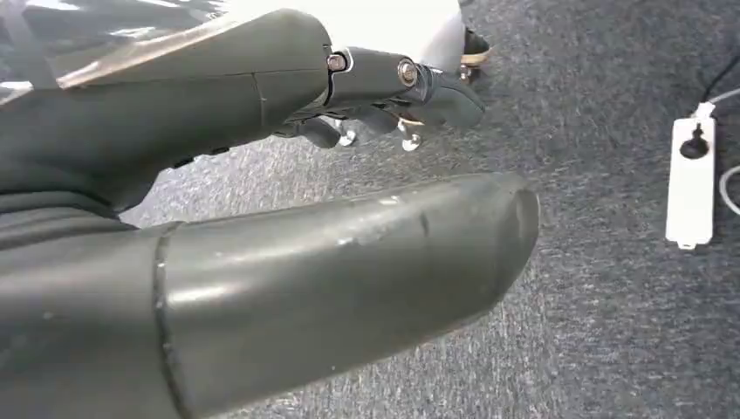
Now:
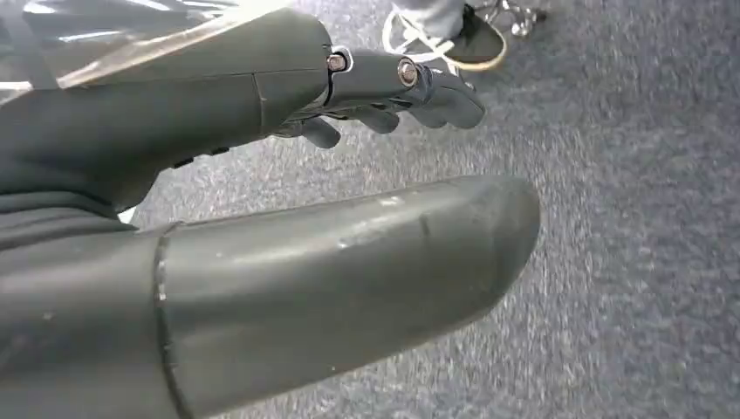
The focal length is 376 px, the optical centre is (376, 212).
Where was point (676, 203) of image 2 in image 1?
[611, 240]
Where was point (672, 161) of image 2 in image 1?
[603, 200]
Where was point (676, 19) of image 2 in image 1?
[591, 72]
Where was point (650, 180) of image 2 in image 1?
[586, 219]
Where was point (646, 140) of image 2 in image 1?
[579, 183]
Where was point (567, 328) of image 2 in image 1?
[529, 368]
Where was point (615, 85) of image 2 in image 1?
[547, 133]
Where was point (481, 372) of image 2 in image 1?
out of view
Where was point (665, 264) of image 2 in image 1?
[608, 299]
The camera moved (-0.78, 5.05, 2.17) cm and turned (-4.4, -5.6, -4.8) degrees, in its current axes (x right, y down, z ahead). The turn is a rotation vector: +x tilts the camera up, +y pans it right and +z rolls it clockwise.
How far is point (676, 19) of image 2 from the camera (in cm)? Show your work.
In image 1: (591, 72)
Lens distortion: small
Corrected for the turn = (591, 72) rotated by (4.4, 5.6, 4.8) degrees = (665, 50)
Disparity in y = 50 - 19 = 31 px
Pixels from centre = 50 - 212 = -162 px
Depth = (focal length * move down - pixels from centre * move ahead) / disparity = (376 * 5.05 - (-162) * 2.17) / 31 = (1898.8 - (-351.54)) / 31 = 2250.34 / 31 = 72.6 cm
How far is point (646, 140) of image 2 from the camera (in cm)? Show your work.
In image 1: (579, 183)
Lens distortion: small
Corrected for the turn = (579, 183) rotated by (4.4, 5.6, 4.8) degrees = (634, 171)
Disparity in y = 171 - 140 = 31 px
Pixels from centre = 171 - 212 = -41 px
Depth = (focal length * move down - pixels from centre * move ahead) / disparity = (376 * 5.05 - (-41) * 2.17) / 31 = (1898.8 - (-88.97)) / 31 = 1987.77 / 31 = 64.1 cm
